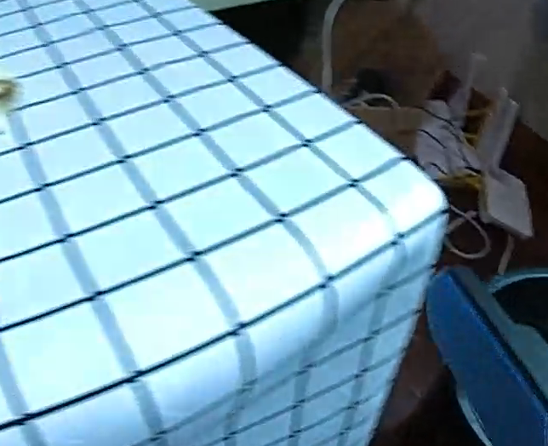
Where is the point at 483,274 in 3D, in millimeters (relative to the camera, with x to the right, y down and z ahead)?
(346, 96, 811)

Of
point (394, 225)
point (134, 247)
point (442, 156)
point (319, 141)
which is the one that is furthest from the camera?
point (442, 156)

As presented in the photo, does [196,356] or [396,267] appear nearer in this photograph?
[196,356]

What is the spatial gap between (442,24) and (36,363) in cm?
111.0

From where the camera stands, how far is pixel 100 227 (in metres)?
0.232

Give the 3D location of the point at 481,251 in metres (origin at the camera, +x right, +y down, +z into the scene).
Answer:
(0.352, 0.060, 0.839)

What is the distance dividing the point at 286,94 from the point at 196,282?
0.152m

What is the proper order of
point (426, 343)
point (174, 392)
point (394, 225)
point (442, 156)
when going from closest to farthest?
point (174, 392) < point (394, 225) < point (426, 343) < point (442, 156)

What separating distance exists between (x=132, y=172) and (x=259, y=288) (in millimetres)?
93

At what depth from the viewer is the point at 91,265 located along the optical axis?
21.7 centimetres

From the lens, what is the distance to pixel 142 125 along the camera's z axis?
0.286 m

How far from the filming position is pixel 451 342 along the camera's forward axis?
11.0cm

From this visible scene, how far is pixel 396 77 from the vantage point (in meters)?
1.040

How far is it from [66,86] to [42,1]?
0.156m

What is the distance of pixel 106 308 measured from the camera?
20.3 cm

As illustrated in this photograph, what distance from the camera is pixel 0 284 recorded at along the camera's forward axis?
202mm

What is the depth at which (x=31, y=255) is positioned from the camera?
216 millimetres

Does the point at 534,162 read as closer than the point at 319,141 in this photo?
No

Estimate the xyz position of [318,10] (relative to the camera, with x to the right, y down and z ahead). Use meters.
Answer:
(0.101, -0.438, 1.022)

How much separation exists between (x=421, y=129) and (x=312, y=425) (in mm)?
748

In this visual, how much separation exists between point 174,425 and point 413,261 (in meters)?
0.146

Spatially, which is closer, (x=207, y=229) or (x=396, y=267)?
(x=207, y=229)

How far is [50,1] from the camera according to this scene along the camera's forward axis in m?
0.398
